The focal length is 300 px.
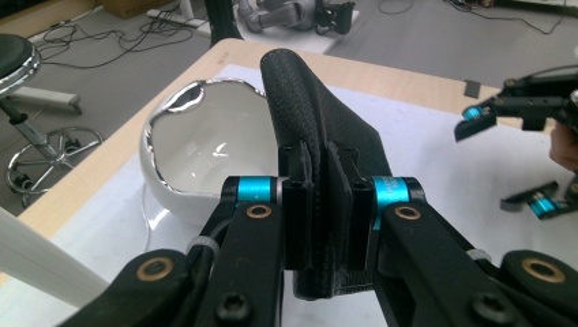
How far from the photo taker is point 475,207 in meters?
0.305

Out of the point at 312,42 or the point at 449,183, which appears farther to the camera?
the point at 312,42

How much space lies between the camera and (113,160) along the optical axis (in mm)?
380

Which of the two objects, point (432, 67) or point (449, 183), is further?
point (432, 67)

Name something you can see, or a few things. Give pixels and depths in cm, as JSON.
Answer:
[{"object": "bowl", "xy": [198, 146], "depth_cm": 30.1}, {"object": "pouch", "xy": [307, 116], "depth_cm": 11.9}]

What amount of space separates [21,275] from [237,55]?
18.67 inches

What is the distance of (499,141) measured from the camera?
366 mm

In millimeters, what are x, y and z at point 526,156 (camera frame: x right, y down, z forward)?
(283, -9, 349)

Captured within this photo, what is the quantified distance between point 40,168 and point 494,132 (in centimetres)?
139.5

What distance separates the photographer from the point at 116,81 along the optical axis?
5.145 ft

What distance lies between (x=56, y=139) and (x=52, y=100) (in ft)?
1.242

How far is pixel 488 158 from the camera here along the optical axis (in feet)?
1.140

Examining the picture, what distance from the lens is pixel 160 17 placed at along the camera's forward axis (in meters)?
2.017

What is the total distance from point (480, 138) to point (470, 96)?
11.7cm

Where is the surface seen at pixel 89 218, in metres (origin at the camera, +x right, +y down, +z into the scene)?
(-0.206, 0.057, 0.303)

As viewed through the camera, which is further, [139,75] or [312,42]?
[312,42]

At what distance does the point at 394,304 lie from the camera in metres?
0.073

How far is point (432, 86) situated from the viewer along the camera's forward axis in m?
0.471
